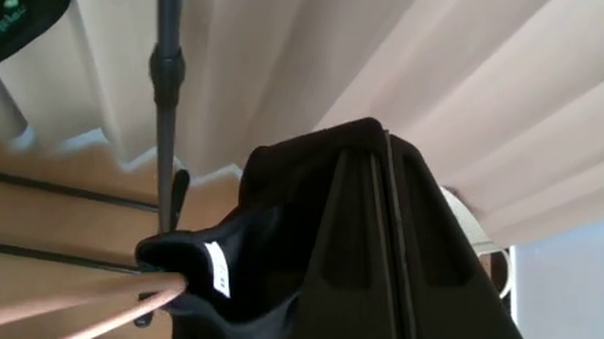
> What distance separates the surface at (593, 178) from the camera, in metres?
0.899 m
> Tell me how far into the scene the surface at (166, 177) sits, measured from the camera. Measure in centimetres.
74.7 cm
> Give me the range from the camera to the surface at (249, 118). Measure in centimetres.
106.6 cm
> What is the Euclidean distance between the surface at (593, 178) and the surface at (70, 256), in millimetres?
1221 mm
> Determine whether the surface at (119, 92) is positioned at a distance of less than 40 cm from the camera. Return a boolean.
false
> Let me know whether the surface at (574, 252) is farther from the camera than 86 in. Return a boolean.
false
